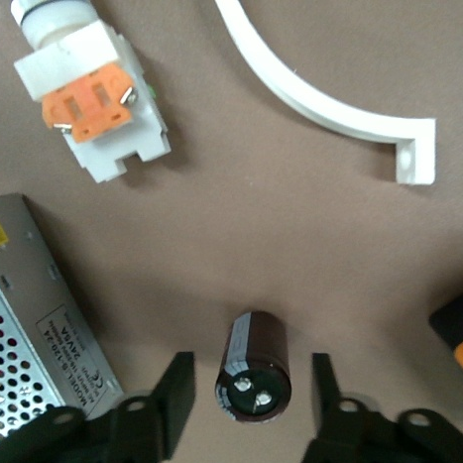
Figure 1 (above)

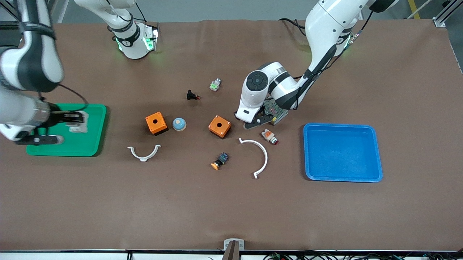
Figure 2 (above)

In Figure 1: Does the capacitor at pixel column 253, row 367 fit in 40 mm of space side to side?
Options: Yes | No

Yes

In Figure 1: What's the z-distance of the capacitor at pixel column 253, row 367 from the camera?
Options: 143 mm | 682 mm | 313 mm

143 mm

